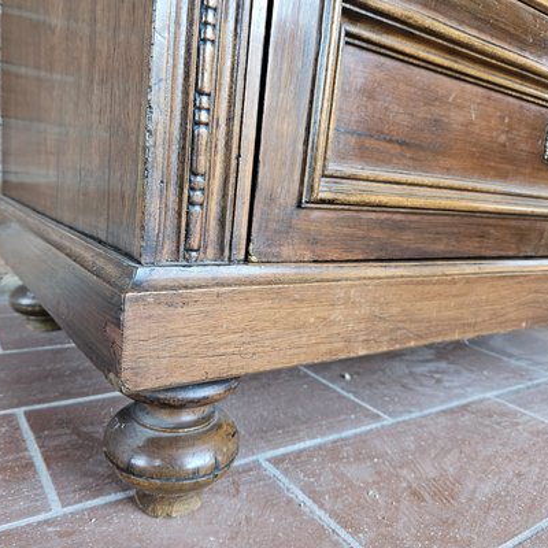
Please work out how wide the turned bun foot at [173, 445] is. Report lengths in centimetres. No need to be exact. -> 11 cm.
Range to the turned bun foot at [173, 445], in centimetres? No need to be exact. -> 53 cm.
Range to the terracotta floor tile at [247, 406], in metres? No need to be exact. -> 0.76 m.
